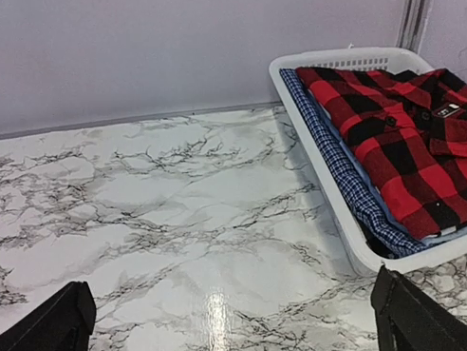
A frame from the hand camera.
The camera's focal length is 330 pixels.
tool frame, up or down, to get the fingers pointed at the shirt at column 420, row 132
down

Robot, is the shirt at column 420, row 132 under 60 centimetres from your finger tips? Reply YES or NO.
YES

